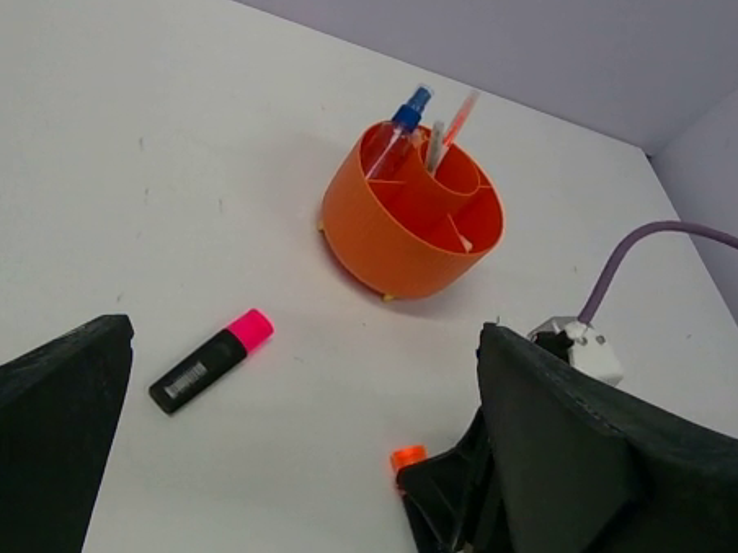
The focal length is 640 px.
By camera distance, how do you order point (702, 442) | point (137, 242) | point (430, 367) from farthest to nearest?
point (430, 367) → point (137, 242) → point (702, 442)

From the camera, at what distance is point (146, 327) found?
44.9cm

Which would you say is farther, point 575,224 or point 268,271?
point 575,224

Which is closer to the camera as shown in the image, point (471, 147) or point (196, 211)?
point (196, 211)

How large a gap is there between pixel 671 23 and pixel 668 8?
1.03 inches

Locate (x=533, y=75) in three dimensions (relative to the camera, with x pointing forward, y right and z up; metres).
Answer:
(0.907, 0.229, 0.282)

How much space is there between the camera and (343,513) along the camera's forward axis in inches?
17.75

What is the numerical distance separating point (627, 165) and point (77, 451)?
101.9cm

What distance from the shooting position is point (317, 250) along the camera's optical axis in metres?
0.576

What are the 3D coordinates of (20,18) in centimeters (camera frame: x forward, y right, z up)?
(54.6, -31.3, 23.1)

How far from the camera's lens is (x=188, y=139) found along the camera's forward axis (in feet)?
1.868

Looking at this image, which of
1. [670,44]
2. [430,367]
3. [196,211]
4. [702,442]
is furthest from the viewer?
[670,44]

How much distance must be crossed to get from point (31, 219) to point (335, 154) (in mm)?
313

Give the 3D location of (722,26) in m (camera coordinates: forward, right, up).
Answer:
(0.883, 0.476, 0.338)

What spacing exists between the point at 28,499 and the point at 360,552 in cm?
37.9

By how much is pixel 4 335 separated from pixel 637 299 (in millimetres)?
694

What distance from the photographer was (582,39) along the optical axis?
86.7 centimetres

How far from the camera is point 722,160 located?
998mm

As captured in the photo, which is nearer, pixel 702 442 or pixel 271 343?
pixel 702 442

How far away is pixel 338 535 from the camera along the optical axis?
44.0 centimetres

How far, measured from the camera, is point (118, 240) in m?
0.475

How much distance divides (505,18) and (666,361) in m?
0.461

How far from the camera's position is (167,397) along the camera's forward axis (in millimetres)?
417
